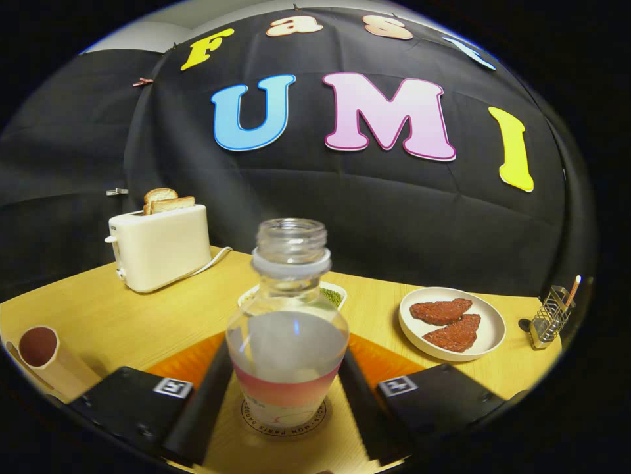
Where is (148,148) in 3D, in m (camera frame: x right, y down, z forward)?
(-0.739, -0.486, 0.685)

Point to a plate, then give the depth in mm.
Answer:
(451, 324), 266 mm

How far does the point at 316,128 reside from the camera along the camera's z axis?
0.502 meters

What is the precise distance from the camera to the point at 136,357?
15.3 centimetres

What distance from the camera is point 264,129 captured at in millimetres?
540

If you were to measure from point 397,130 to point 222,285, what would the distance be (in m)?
0.571

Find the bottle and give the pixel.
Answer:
(288, 328)

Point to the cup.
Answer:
[51,361]

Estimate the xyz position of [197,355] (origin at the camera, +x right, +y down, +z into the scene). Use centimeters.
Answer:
(-6.8, 8.2, 9.6)

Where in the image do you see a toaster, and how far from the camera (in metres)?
[161, 247], 0.323 metres

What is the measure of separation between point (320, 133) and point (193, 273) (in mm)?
501

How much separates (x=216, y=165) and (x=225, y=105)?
10.01 inches

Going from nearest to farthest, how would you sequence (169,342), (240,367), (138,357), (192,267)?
(240,367) < (138,357) < (169,342) < (192,267)

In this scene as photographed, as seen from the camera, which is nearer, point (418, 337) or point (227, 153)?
point (418, 337)

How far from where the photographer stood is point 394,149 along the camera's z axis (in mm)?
463

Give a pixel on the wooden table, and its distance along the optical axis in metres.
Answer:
(156,322), 0.236 metres

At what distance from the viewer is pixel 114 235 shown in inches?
10.51

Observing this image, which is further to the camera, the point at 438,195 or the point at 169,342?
the point at 438,195

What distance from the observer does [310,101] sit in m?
0.483

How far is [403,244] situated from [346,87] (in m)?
0.502

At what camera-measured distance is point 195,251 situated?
1.346 feet

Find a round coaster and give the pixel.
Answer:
(284,432)

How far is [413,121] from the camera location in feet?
1.399
